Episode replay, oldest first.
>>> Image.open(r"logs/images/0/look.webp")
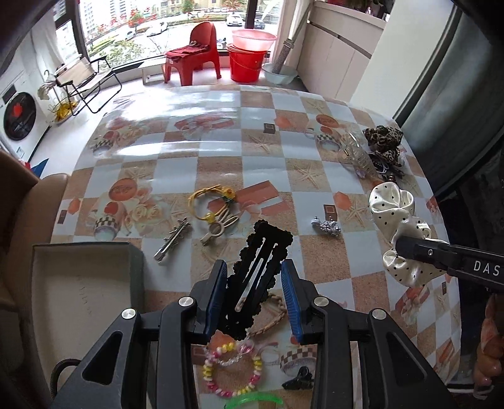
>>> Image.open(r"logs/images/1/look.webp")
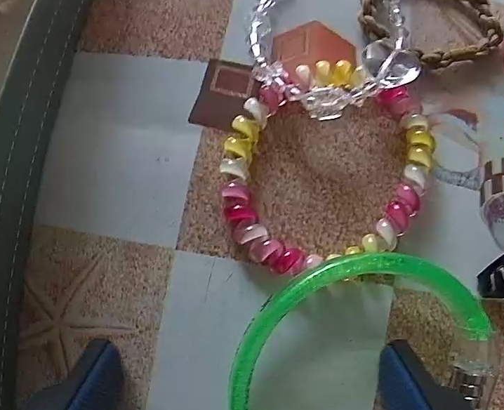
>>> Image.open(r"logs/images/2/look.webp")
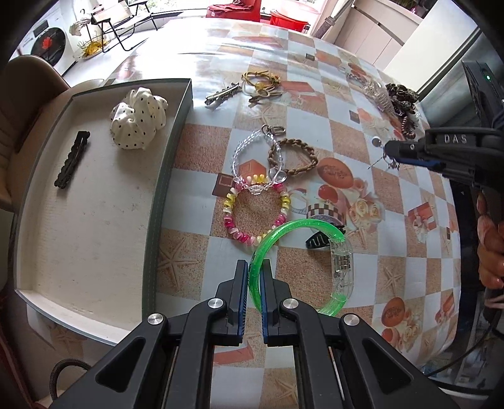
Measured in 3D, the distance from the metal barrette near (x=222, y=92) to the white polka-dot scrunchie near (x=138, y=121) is 12.2cm.
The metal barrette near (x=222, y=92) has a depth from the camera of 23.1cm.
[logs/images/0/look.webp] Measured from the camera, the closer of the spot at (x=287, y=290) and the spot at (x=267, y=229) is the spot at (x=287, y=290).
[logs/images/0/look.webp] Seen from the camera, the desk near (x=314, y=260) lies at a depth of 22.9cm.
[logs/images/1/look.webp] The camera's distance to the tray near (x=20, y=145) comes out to 11.3cm.
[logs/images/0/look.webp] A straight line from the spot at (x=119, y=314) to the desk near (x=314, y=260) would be 25.0cm long.
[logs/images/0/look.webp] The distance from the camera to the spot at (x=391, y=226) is 14.9cm.
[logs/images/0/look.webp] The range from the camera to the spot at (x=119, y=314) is 16.6cm.
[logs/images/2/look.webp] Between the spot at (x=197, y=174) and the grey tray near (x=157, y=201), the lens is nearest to the grey tray near (x=157, y=201).
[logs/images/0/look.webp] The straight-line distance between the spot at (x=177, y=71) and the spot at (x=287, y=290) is 212.0cm.
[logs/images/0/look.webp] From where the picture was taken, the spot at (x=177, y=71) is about 142.6cm away.
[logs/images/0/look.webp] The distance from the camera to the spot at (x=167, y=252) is 21.3cm.
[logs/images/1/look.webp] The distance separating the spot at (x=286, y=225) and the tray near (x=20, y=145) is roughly 8.3cm.
